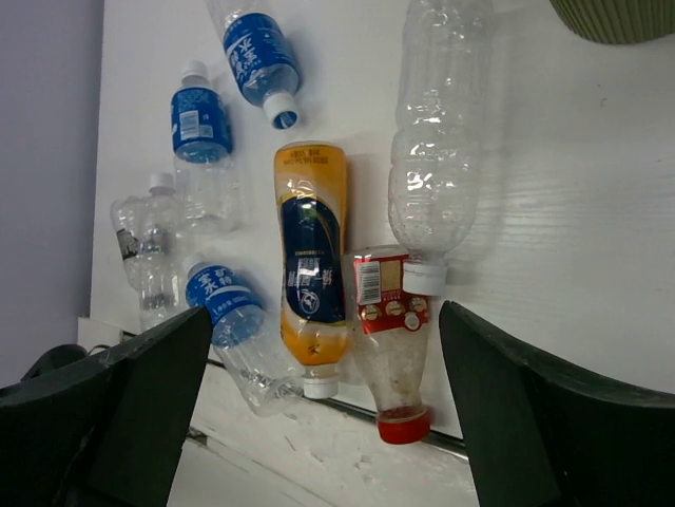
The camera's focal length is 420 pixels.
Q: Depth reading at the red-capped bottle at (387,327)? A rough figure will do. Use a full sentence.
A: From the look of it, the red-capped bottle at (387,327) is 303 millimeters from the camera.
Q: Which is nearer to the camera, would you say: the spot at (116,139) or the spot at (186,457)? Use a full sentence.
A: In the depth comparison of the spot at (116,139) and the spot at (186,457), the closer one is the spot at (186,457).
Q: Give me the range from the camera to the spot at (387,117). A rough figure will do. Use a full sentence.
A: Along the camera's viewing axis, the spot at (387,117) is 360 millimeters out.
